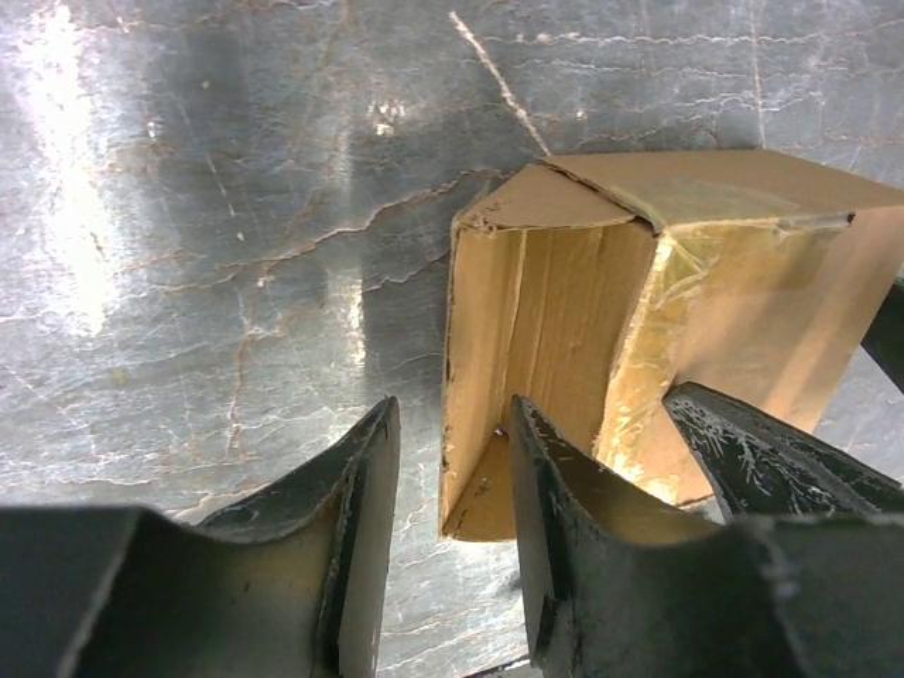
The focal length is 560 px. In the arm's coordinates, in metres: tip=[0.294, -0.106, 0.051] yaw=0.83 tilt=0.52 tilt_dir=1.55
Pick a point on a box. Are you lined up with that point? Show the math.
Box: at (619, 276)
Spot straight below the gripper: (400, 336)
Gap right in the picture ≈ 0.041 m
Gap up in the picture ≈ 0.037 m
Picture right, in the arm's axes = (cos(yaw), sin(yaw)) = (cos(0.83), sin(0.83)) = (0.675, 0.738)
Picture up, in the arm's axes = (-sin(yaw), cos(yaw)) = (-0.738, 0.675)
Move = gap right * picture right + gap up * picture up = 0.041 * (0.675, 0.738) + 0.037 * (-0.738, 0.675) = (0.000, 0.055) m
Goal = tip + move = (0.294, -0.106) + (0.000, 0.055) = (0.294, -0.051) m
Distance to move = sqrt(0.000^2 + 0.055^2) = 0.055 m
Lined up (within 0.02 m)? 0.055 >= 0.02, so no
